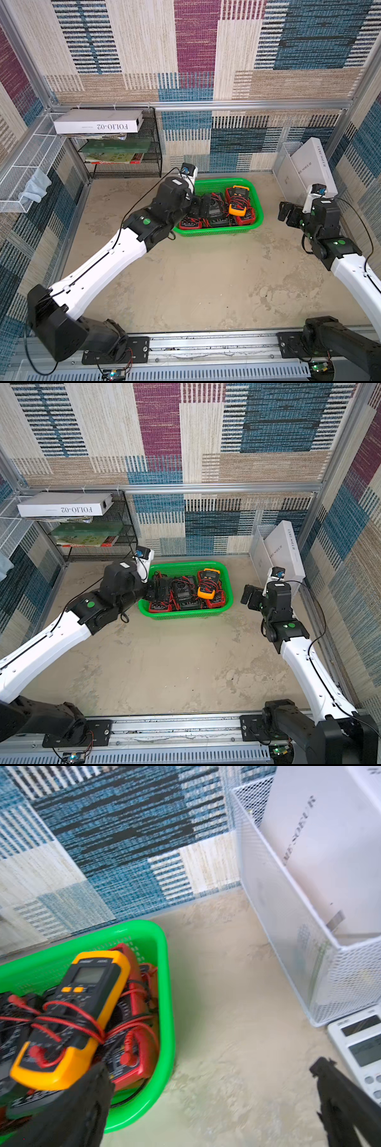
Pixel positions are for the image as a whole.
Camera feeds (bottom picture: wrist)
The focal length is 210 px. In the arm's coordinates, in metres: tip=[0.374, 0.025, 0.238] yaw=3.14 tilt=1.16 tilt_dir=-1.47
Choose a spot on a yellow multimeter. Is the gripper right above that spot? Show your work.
Yellow multimeter: at (76, 1017)
Spot straight below the gripper: (254, 1118)
Offset right in the picture ~ -0.158 m
Offset up in the picture ~ 0.069 m
Picture right, in the arm's axes = (cos(yaw), sin(yaw)) = (cos(3.14), sin(3.14)) = (-1.000, 0.002)
Picture up, in the arm's axes = (-sin(yaw), cos(yaw)) = (-0.002, -1.000)
Move = offset right * picture right + offset up * picture up = -0.158 * (-1.000, 0.002) + 0.069 * (-0.002, -1.000) = (0.158, -0.069) m
New position = tip + move = (0.374, 0.025) + (0.158, -0.069) = (0.532, -0.044) m
Distance to move = sqrt(0.158**2 + (-0.069)**2) = 0.172 m
Lined up (within 0.02 m)? 0.172 >= 0.02, so no
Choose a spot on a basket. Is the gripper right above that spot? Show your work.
Basket: at (167, 997)
Spot straight below the gripper: (254, 1118)
Offset right in the picture ~ -0.086 m
Offset up in the picture ~ 0.109 m
Picture right, in the arm's axes = (cos(yaw), sin(yaw)) = (cos(3.14), sin(3.14)) = (-1.000, 0.002)
Picture up, in the arm's axes = (-sin(yaw), cos(yaw)) = (-0.002, -1.000)
Move = offset right * picture right + offset up * picture up = -0.086 * (-1.000, 0.002) + 0.109 * (-0.002, -1.000) = (0.086, -0.109) m
New position = tip + move = (0.374, 0.025) + (0.086, -0.109) = (0.460, -0.084) m
Distance to move = sqrt(0.086**2 + (-0.109)**2) = 0.139 m
Lined up (within 0.02 m)? 0.139 >= 0.02, so no
